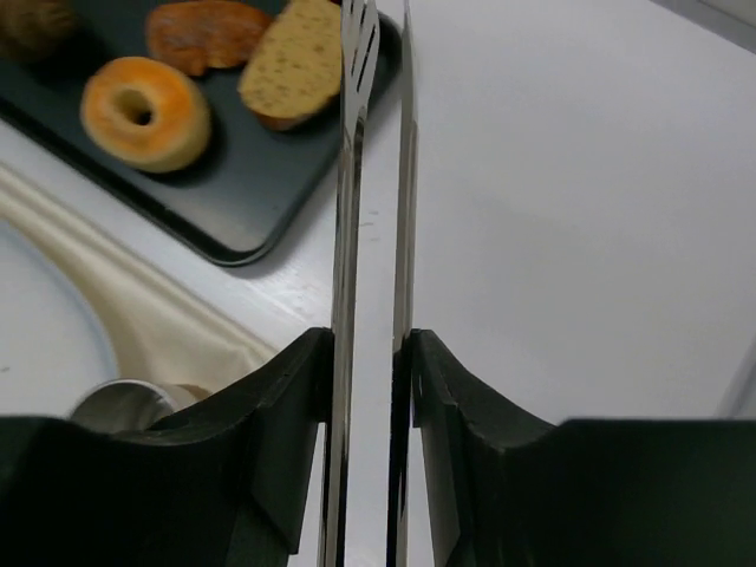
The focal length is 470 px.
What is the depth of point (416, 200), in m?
0.364
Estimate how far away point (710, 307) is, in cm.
34.5
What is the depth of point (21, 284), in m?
0.355
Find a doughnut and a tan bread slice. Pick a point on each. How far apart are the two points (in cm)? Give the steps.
Doughnut: at (145, 112), depth ≈ 37.1 cm
Tan bread slice: at (289, 82), depth ≈ 36.1 cm
Gap in the image plane ≈ 12.1 cm
Depth gap = 37.1 - 36.1 = 1.0 cm
Straight-line distance = sqrt(gap in the image plane^2 + depth gap^2) = sqrt(12.1^2 + 1.0^2) = 12.1 cm
